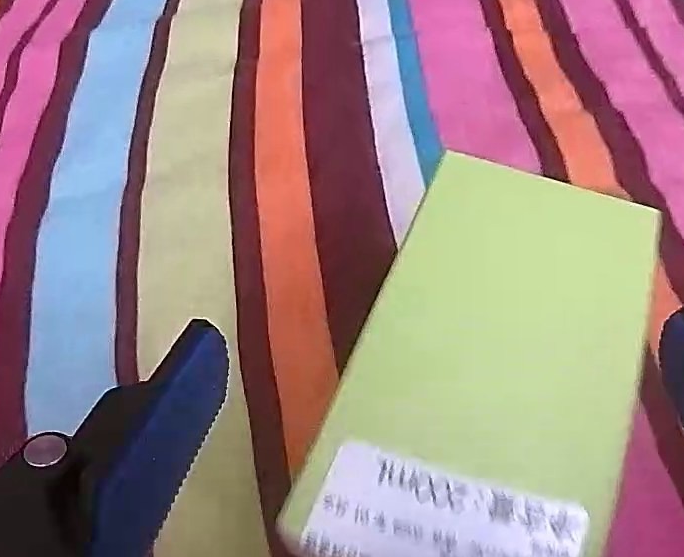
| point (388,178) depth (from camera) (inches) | 7 |
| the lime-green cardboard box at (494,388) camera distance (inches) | 4 |
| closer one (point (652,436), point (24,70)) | point (652,436) |
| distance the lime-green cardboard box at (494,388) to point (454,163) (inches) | 2 |
